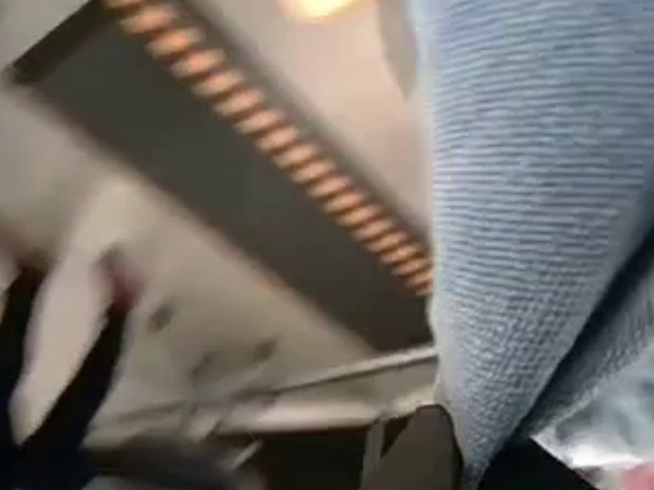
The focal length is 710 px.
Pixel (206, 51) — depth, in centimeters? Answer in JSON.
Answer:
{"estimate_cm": 149.5}
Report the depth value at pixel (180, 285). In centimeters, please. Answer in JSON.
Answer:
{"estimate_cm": 231.8}
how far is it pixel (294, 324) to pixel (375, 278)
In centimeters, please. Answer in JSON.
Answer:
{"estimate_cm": 45.0}
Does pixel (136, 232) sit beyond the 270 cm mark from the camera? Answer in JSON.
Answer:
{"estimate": false}
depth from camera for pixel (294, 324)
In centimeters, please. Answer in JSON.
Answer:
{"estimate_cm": 242.1}
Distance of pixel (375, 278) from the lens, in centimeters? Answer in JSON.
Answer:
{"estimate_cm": 209.2}
